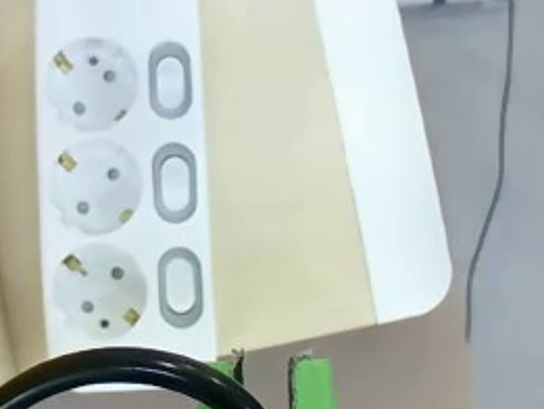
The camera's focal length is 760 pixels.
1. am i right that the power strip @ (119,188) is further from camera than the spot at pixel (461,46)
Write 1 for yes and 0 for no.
0
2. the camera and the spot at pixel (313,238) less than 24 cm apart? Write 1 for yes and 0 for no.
0
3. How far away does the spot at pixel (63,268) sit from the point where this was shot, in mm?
approximately 295 mm
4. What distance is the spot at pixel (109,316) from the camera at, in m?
approximately 0.292 m
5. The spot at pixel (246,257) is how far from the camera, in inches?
approximately 13.4 in
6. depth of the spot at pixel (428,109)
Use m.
approximately 1.365 m
